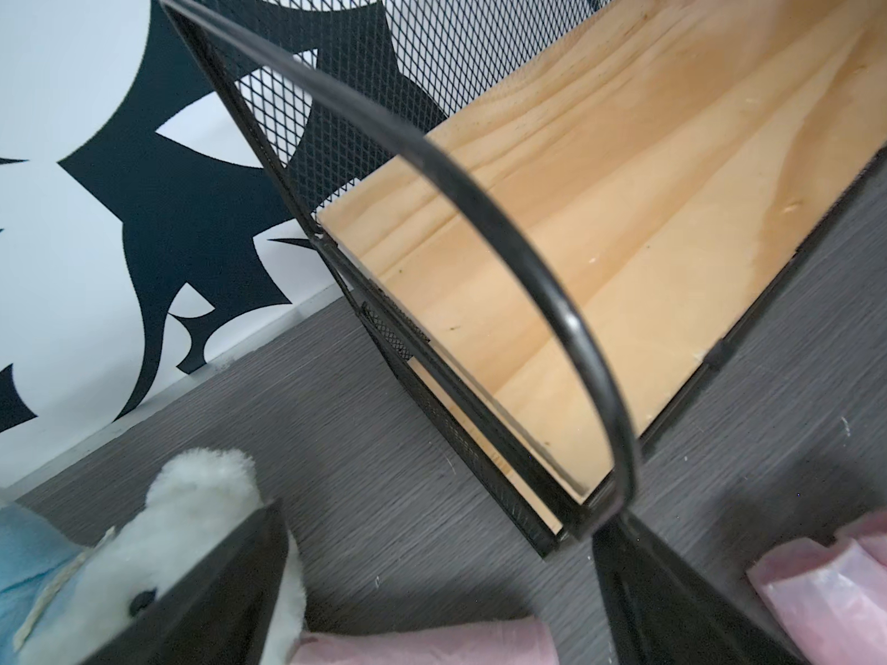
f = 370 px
Input: To tow the plush doll toward the nearer side edge of the picture, do you pull it left?
Output: yes
Input: Should someone push the plush doll rightward, as the camera sees it, to bring it within the gripper's reach?
Output: yes
